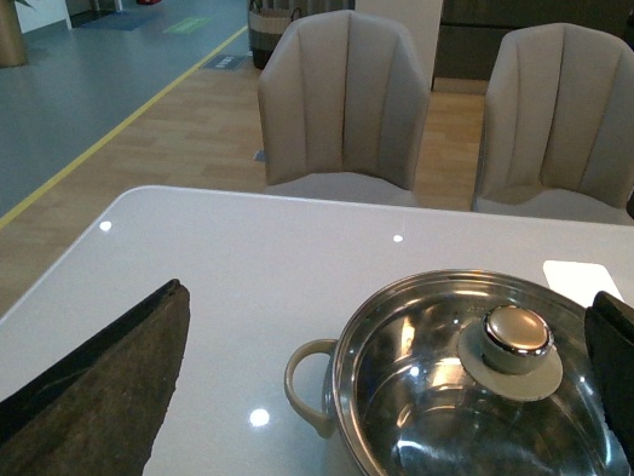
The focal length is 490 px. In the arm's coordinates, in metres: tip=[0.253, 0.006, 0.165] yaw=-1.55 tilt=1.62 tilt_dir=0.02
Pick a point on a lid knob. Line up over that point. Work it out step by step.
Lid knob: pixel (518, 336)
Where the gripper would land: below the image
Error right in the image ≈ 0.109 m
Error up in the image ≈ 0.153 m
Image right, in the arm's axes = (cos(yaw), sin(yaw)) = (cos(-1.55), sin(-1.55)) = (0.021, -1.000)
Image up, in the arm's axes = (-sin(yaw), cos(yaw)) = (1.000, 0.021)
Move = error right × image right + error up × image up = 0.109 × (0.021, -1.000) + 0.153 × (1.000, 0.021) = (0.155, -0.106) m
Goal = tip + move = (0.253, 0.006) + (0.155, -0.106) = (0.408, -0.100) m
Length of the move = √(0.155² + (-0.106)²) = 0.188 m
Already lined up (within 0.02 m)? 0.188 ≥ 0.02, so no
